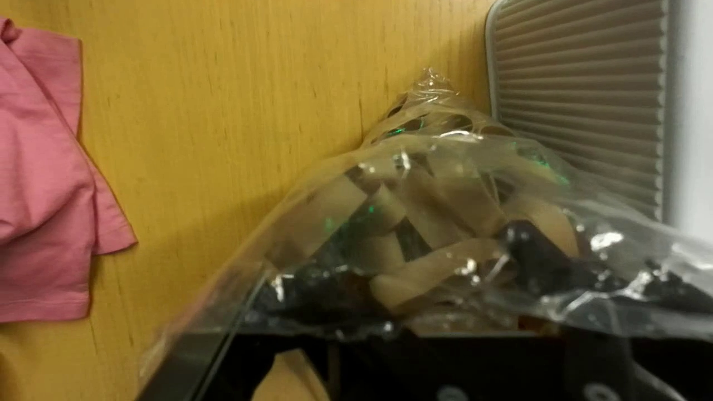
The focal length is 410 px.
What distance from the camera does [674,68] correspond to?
0.136 m

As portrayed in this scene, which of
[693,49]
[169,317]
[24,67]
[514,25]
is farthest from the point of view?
[169,317]

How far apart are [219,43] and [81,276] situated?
0.209 metres

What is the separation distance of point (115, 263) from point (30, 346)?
0.111 meters

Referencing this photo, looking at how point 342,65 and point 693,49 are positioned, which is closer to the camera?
point 693,49

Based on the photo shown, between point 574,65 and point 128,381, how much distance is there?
405 mm

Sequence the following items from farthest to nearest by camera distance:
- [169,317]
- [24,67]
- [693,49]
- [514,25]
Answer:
[169,317]
[24,67]
[514,25]
[693,49]

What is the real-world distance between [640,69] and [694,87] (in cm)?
1.8

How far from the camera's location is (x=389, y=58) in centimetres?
29.1

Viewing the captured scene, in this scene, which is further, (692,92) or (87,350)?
(87,350)

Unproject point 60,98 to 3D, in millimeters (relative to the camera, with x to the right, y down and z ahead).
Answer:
(-212, -73, 294)

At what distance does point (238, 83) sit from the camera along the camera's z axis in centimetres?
29.5

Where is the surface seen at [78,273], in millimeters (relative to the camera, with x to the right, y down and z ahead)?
(-215, 57, 317)

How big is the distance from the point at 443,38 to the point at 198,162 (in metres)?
0.201

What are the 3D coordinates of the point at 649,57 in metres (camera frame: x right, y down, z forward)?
(0.103, -0.050, 0.143)

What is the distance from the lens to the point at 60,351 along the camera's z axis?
34.7 cm

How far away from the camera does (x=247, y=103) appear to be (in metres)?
0.299

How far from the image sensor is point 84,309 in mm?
332

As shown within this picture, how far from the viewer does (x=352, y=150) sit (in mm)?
306

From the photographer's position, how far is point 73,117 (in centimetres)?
29.8

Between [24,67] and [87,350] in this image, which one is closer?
[24,67]

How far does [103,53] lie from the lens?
0.952 ft

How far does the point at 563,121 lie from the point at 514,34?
7.3cm
